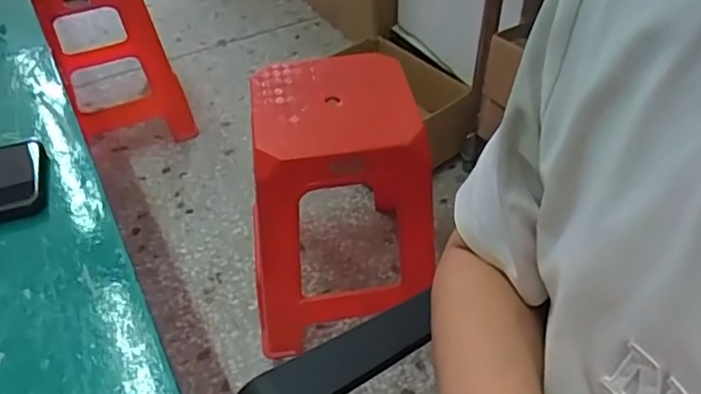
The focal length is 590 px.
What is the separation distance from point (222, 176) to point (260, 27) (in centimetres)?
80.3

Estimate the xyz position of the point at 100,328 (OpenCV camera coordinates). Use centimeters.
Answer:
(-14.8, 7.8, 34.7)

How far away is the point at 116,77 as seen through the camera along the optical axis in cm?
202.4

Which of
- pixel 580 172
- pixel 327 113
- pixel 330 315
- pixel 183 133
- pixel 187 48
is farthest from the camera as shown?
pixel 187 48

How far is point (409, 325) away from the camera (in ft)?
1.748

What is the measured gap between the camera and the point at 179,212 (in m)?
1.471

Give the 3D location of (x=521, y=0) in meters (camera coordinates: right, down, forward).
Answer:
(0.379, -0.437, 1.303)

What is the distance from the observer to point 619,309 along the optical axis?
0.265m

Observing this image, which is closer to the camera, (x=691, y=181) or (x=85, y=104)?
(x=691, y=181)

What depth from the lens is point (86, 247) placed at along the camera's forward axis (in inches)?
15.34

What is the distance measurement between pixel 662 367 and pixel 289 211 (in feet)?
2.354

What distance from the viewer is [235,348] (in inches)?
46.77

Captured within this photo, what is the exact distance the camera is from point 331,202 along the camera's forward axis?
146.1 centimetres

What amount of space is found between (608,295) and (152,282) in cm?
119.0

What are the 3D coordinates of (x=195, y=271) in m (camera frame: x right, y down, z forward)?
(-0.353, 0.170, 1.338)

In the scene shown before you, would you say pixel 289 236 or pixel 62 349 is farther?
pixel 289 236

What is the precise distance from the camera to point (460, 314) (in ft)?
1.278

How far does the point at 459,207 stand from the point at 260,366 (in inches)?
33.55

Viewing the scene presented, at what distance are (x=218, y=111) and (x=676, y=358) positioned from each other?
1.632 meters

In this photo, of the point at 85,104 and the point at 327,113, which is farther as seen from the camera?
the point at 85,104

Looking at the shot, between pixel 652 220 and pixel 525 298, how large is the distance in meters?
0.144

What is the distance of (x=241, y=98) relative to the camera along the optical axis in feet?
5.922

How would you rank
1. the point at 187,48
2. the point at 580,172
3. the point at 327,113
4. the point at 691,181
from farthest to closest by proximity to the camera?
1. the point at 187,48
2. the point at 327,113
3. the point at 580,172
4. the point at 691,181
